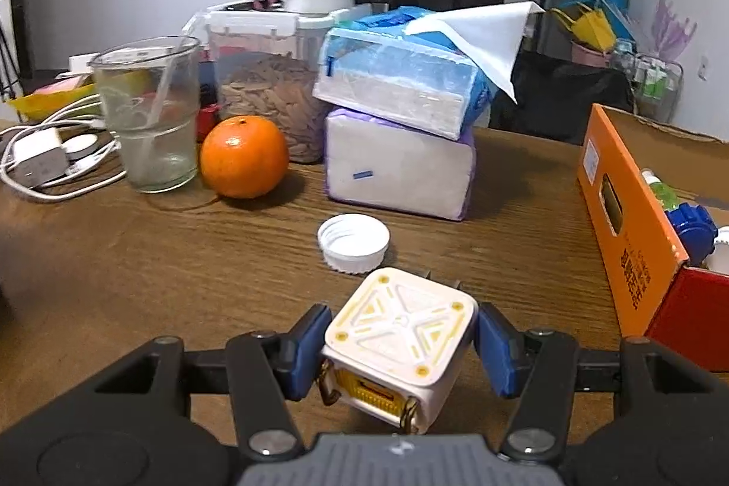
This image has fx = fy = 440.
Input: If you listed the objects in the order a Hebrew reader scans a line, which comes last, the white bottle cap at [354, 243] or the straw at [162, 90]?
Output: the straw
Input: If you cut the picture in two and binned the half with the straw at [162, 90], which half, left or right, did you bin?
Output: left
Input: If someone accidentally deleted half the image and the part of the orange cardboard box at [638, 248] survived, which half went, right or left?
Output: left
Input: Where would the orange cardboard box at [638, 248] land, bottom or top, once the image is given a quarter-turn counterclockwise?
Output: top
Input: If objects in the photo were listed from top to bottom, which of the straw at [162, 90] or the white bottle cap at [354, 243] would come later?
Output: the white bottle cap
